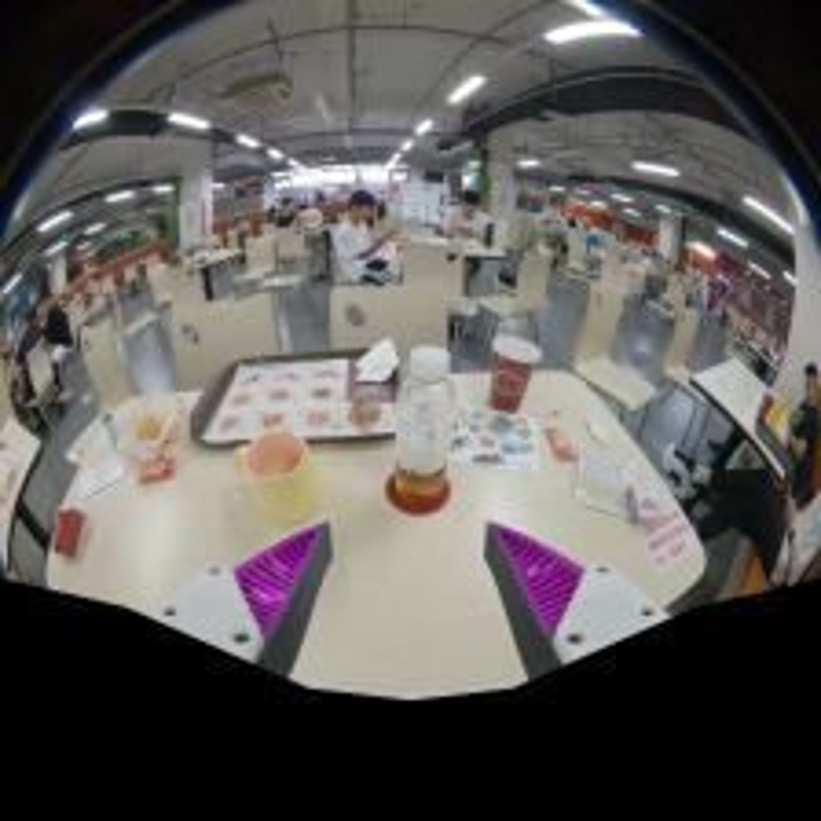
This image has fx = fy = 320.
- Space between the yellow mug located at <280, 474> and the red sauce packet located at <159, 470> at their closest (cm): 17.5
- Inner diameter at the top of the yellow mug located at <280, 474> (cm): 7.8
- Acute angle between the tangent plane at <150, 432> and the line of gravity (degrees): 85
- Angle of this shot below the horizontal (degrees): 38
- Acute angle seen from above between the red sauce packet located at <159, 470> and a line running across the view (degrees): 25
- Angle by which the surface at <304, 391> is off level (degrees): 1
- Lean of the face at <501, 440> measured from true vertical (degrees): 89
